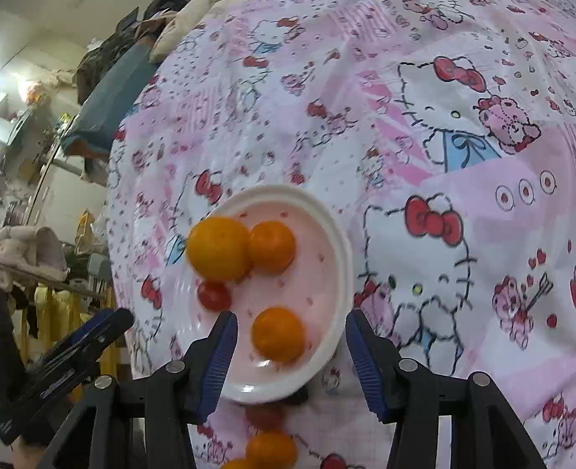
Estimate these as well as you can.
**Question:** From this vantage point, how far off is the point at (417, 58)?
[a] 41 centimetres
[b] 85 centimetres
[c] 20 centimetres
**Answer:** c

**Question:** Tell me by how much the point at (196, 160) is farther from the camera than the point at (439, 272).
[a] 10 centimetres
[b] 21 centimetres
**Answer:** b

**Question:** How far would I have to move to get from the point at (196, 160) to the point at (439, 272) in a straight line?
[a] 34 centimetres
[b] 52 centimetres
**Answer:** a

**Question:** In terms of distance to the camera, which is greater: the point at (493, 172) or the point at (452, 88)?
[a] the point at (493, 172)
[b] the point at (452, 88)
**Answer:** b

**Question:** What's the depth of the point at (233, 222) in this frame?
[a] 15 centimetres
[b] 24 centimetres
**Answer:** b

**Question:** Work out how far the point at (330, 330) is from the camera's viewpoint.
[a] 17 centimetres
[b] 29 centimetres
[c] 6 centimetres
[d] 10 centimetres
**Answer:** a

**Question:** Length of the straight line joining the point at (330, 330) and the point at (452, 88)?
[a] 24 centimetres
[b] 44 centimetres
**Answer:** a

